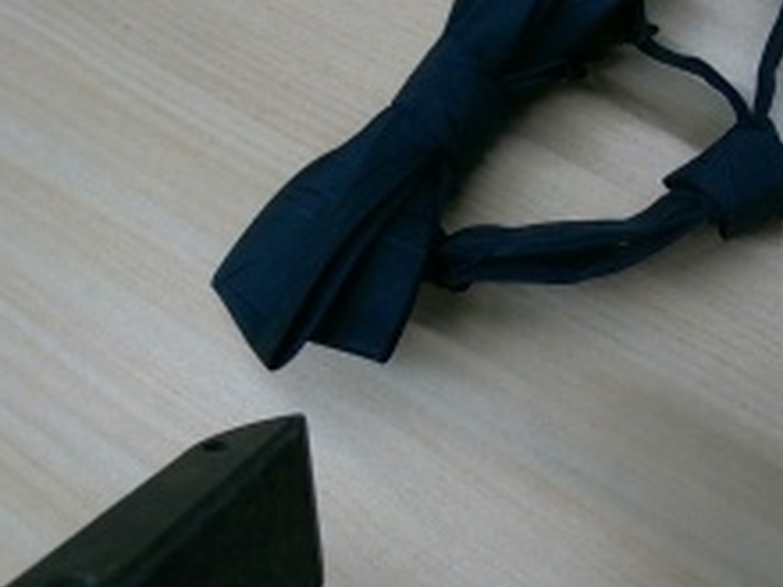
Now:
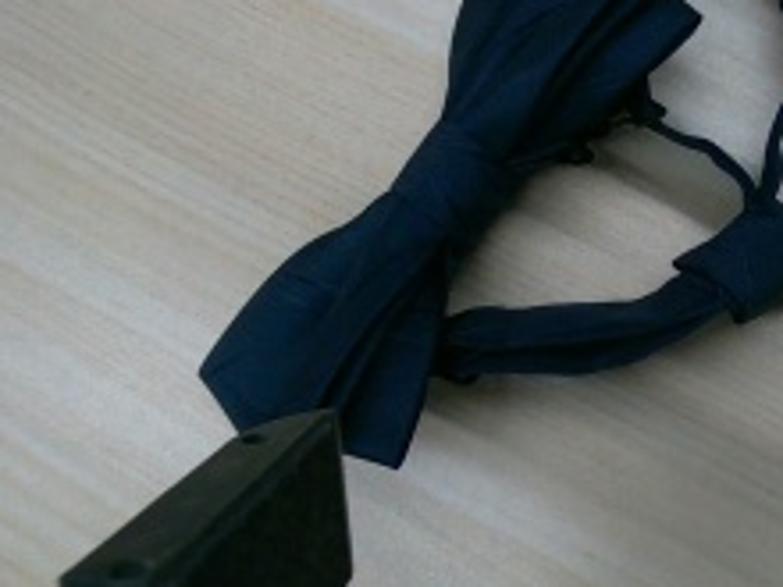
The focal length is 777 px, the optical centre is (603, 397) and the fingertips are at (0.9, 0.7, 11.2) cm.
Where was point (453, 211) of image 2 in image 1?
[449, 122]
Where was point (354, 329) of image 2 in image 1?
[346, 226]
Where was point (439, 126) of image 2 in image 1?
[440, 42]
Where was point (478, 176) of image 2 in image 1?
[475, 89]
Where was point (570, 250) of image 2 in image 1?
[569, 175]
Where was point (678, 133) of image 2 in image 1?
[669, 51]
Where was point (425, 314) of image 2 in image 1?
[418, 221]
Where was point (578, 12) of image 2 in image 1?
out of view
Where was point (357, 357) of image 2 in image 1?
[348, 253]
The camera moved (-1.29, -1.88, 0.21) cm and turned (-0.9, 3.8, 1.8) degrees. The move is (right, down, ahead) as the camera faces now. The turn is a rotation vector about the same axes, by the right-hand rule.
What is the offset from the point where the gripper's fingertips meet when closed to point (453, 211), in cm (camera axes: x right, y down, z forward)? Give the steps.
Same point in image 1: (449, 122)
Lens distortion: small
With the camera's turn undone = (449, 122) rotated by (0.9, -3.8, -1.8) degrees = (385, 110)
Parallax in y = 110 − 211 = -101 px
Pixels from centre = 110 − 397 = -287 px
Depth = (focal length × move down − pixels from centre × move ahead) / parallax = (777 × (-1.88) − (-287) × 0.21) / (-101) = (-1460.76 − (-60.27)) / (-101) = -1400.49 / (-101) = 13.9 cm
Right of the camera = (x − centre x) × depth / focal length = (453 − 603) × 13.9 / 777 = -2.7 cm
Down from the camera = (y − centre y) × depth / focal length = (211 − 397) × 13.9 / 777 = -3.3 cm
From the fingertips = (right, down, depth) − fingertips = (-2.7, -3.3, 13.9) − (0.9, 0.7, 11.2) = (-3.6, -4.0, 2.7) cm
Is that point where the fingertips would close? no
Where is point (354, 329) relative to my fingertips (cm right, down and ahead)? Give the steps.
Same point in image 1: (346, 226)
Lens distortion: small
With the camera's turn undone = (346, 226) rotated by (0.9, -3.8, -1.8) degrees = (281, 218)
Parallax in y = 218 − 329 = -111 px
Pixels from centre = 218 − 397 = -179 px
Depth = (focal length × move down − pixels from centre × move ahead) / parallax = (777 × (-1.88) − (-179) × 0.21) / (-111) = (-1460.76 − (-37.59)) / (-111) = -1423.17 / (-111) = 12.8 cm
Right of the camera = (x − centre x) × depth / focal length = (354 − 603) × 12.8 / 777 = -4.1 cm
Down from the camera = (y − centre y) × depth / focal length = (329 − 397) × 12.8 / 777 = -1.1 cm
From the fingertips = (right, down, depth) − fingertips = (-4.1, -1.1, 12.8) − (0.9, 0.7, 11.2) = (-5.0, -1.8, 1.6) cm
Is that point where the fingertips would close? no
